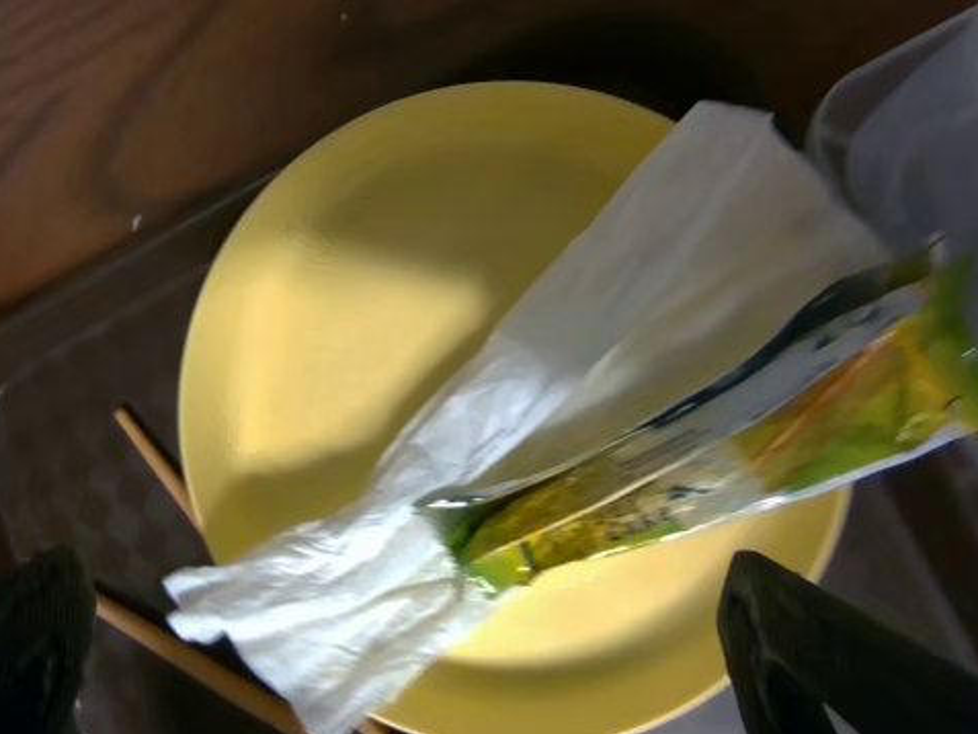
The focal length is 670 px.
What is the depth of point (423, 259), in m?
0.21
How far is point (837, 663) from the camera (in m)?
0.07
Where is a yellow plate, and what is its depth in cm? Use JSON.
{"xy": [411, 224], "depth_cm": 20.8}
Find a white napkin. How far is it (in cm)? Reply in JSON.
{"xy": [720, 238], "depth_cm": 15.6}
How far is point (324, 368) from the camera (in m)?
0.21
